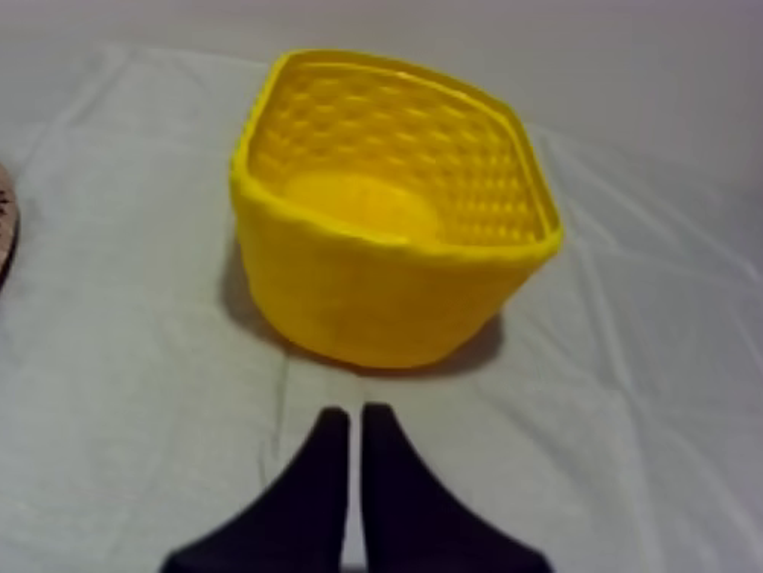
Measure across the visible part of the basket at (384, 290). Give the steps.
Actual span ≈ 16.2 cm
Edge pixels: (232, 158), (535, 272)
Span in pixels = √((535 - 232)² + (272 - 158)²) = 324 px
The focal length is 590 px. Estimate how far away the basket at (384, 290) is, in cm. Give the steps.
Depth = focal length · actual span / span in pixels = 590 · 16.2 / 324 = 29.5 cm
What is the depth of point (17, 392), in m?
0.272
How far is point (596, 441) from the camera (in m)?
0.347
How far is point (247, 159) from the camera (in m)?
0.282
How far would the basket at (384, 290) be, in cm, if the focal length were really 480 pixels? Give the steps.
Depth = focal length · actual span / span in pixels = 480 · 16.2 / 324 = 24.0 cm
